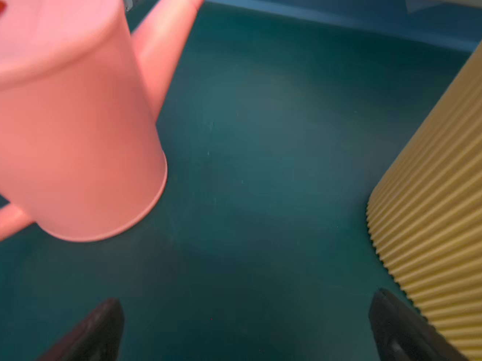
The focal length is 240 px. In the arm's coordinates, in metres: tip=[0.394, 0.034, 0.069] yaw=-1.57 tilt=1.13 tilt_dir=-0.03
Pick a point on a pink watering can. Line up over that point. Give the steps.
Pink watering can: pixel (22, 105)
Going straight down, the gripper lands at: (230, 327)
Error right in the picture ≈ -0.078 m
Error up in the picture ≈ 0.049 m
Picture right, in the arm's axes = (cos(yaw), sin(yaw)) = (cos(-1.57), sin(-1.57)) = (0.001, -1.000)
Picture up, in the arm's axes = (-sin(yaw), cos(yaw)) = (1.000, 0.001)
Move = error right × picture right + error up × picture up = -0.078 × (0.001, -1.000) + 0.049 × (1.000, 0.001) = (0.049, 0.078) m
New position = tip + move = (0.394, 0.034) + (0.049, 0.078) = (0.443, 0.112) m
Distance to move = √(0.049² + 0.078²) = 0.092 m
Already lined up (within 0.02 m)? 0.092 ≥ 0.02, so no
